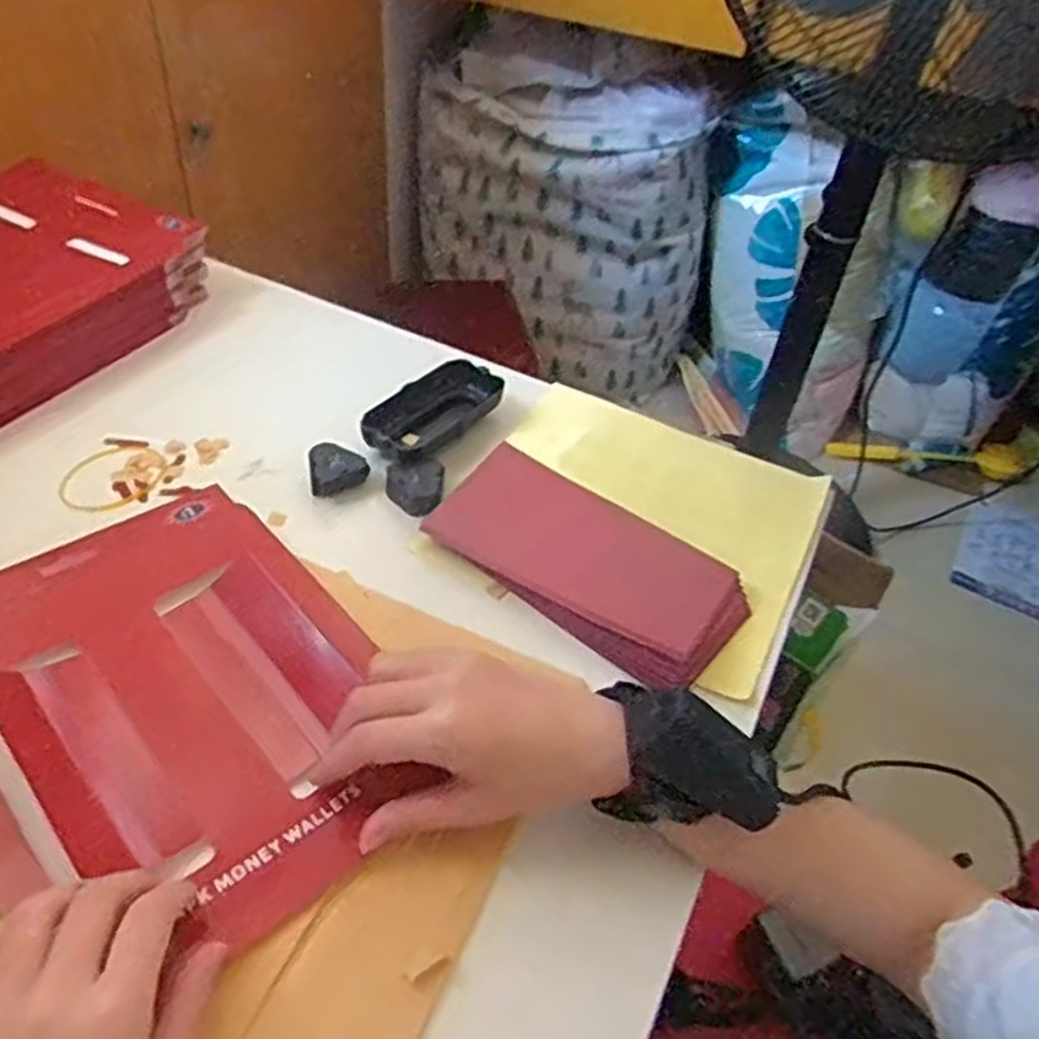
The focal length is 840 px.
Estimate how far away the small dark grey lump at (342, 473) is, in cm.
55.8
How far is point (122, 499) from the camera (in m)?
0.542
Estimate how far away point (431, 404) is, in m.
0.589
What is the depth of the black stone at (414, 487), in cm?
55.4
